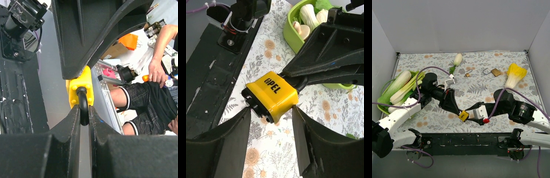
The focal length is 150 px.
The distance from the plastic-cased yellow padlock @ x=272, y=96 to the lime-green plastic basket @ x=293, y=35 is 40.5 cm.
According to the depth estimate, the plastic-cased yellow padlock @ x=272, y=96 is 13.2 cm from the camera.
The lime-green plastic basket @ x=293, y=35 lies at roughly 48.7 cm from the camera.
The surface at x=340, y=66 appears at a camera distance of 15.3 cm.
